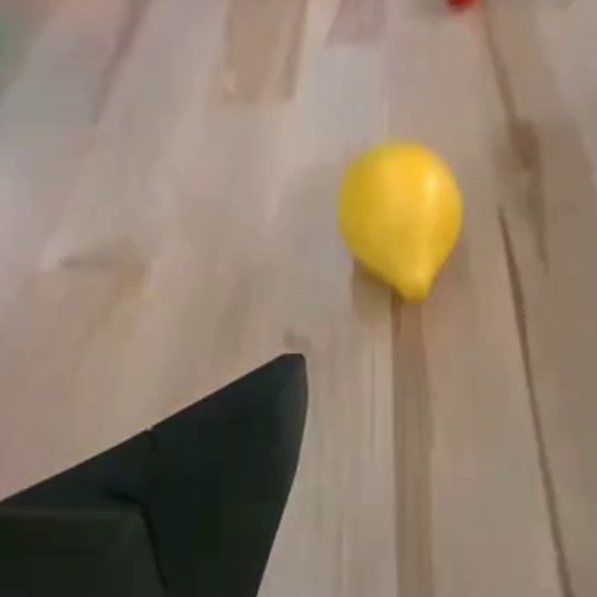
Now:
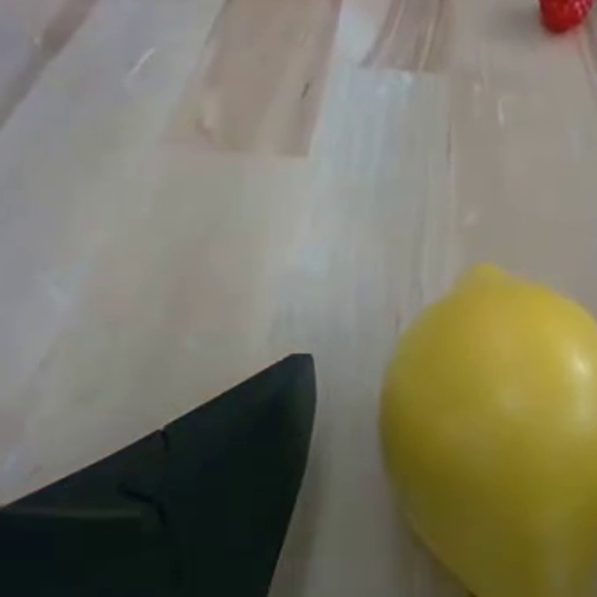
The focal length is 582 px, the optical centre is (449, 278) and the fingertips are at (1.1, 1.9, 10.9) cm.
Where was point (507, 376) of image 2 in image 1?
[394, 191]
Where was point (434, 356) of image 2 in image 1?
[359, 186]
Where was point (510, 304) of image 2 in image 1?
[398, 154]
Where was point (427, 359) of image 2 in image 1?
[360, 183]
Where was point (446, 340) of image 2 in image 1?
[363, 179]
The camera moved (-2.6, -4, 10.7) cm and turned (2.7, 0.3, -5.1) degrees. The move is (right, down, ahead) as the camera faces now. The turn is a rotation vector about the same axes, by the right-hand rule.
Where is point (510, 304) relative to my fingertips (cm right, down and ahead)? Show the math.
Same point in image 1: (398, 154)
Lens distortion: small
Corrected for the turn = (398, 154) rotated by (-2.7, -0.3, 5.1) degrees = (405, 178)
Shift in y = 178 - 304 = -126 px
Pixels from centre = 178 - 278 = -100 px
Depth = (focal length * move down - pixels from centre * move ahead) / shift = (582 * (-4) - (-100) * 10.7) / (-126) = (-2328 - (-1070)) / (-126) = -1258 / (-126) = 10.0 cm
Right of the camera = (x - centre x) * depth / focal length = (510 - 449) * 10.0 / 582 = 1.0 cm
Down from the camera = (y - centre y) * depth / focal length = (304 - 278) * 10.0 / 582 = 0.4 cm
From the fingertips = (right, down, depth) - fingertips = (1.0, 0.4, 10.0) - (1.1, 1.9, 10.9) = (-0.1, -1.5, -0.9) cm
Would the fingertips close on that exact spot? maybe
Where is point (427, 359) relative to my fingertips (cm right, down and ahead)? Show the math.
Same point in image 1: (360, 183)
Lens distortion: small
Corrected for the turn = (360, 183) rotated by (-2.7, -0.3, 5.1) degrees = (365, 203)
Shift in y = 203 - 359 = -156 px
Pixels from centre = 203 - 278 = -75 px
Depth = (focal length * move down - pixels from centre * move ahead) / shift = (582 * (-4) - (-75) * 10.7) / (-156) = (-2328 - (-802.5)) / (-156) = -1525.5 / (-156) = 9.8 cm
Right of the camera = (x - centre x) * depth / focal length = (427 - 449) * 9.8 / 582 = -0.4 cm
Down from the camera = (y - centre y) * depth / focal length = (359 - 278) * 9.8 / 582 = 1.4 cm
From the fingertips = (right, down, depth) - fingertips = (-0.4, 1.4, 9.8) - (1.1, 1.9, 10.9) = (-1.5, -0.5, -1.1) cm
Would the fingertips close on that exact spot? yes
